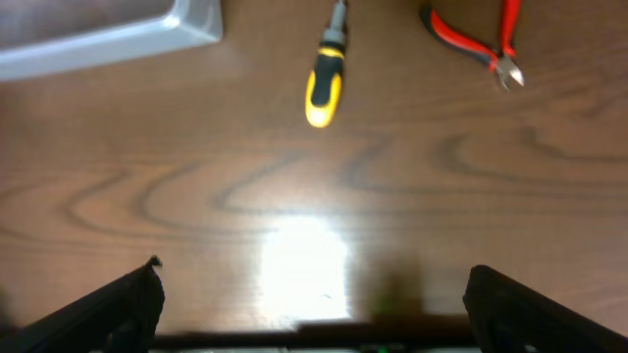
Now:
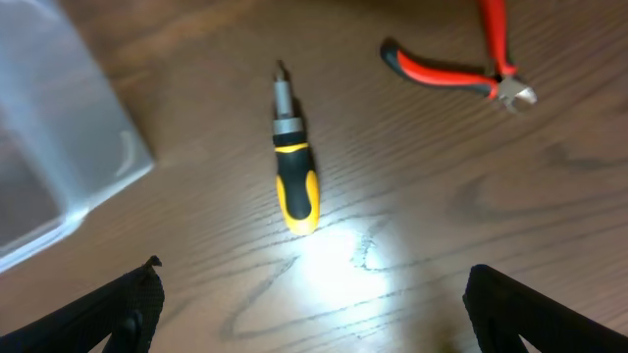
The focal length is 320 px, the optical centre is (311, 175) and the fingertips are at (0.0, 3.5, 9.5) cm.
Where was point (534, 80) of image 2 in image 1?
[526, 70]
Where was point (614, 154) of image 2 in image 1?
[572, 150]
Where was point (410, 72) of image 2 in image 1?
[437, 29]
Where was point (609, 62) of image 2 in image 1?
[587, 74]
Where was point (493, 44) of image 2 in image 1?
[503, 29]
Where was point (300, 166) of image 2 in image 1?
[333, 68]
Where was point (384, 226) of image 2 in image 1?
[376, 149]
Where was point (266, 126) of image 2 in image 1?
[316, 36]
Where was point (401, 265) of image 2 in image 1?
[379, 189]
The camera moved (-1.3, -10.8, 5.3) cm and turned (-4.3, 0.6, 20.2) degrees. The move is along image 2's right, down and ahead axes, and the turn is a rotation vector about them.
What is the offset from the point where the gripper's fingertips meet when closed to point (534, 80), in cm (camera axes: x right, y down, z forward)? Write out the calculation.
Match in image 1: (526, 70)
Lens distortion: small
Corrected for the turn = (526, 70) rotated by (4.3, -0.6, -20.2) degrees = (474, -26)
Parallax in y = -26 − 80 = -106 px
Pixels from centre = -26 − 175 = -201 px
Depth = (focal length × move down − pixels from centre × move ahead) / parallax = (320 × (-10.8) − (-201) × 5.3) / (-106) = (-3456 − (-1065.3)) / (-106) = -2390.7 / (-106) = 22.6 cm
Right of the camera ≈ 16.0 cm
Down from the camera ≈ -6.7 cm
Offset = (right, down, depth) − fingertips = (16.0, -6.7, 22.6) − (0.0, 3.5, 9.5) = (16.0, -10.2, 13.1) cm
Between the fingers? no
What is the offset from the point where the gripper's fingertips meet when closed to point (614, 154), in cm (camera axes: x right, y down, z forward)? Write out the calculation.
Match in image 1: (572, 150)
Lens distortion: small
Corrected for the turn = (572, 150) rotated by (4.3, -0.6, -20.2) degrees = (542, 37)
Parallax in y = 37 − 154 = -117 px
Pixels from centre = 37 − 175 = -138 px
Depth = (focal length × move down − pixels from centre × move ahead) / parallax = (320 × (-10.8) − (-138) × 5.3) / (-117) = (-3456 − (-731.4)) / (-117) = -2724.6 / (-117) = 23.3 cm
Right of the camera ≈ 22.4 cm
Down from the camera ≈ -1.5 cm
Offset = (right, down, depth) − fingertips = (22.4, -1.5, 23.3) − (0.0, 3.5, 9.5) = (22.4, -5.0, 13.8) cm
Between the fingers? no
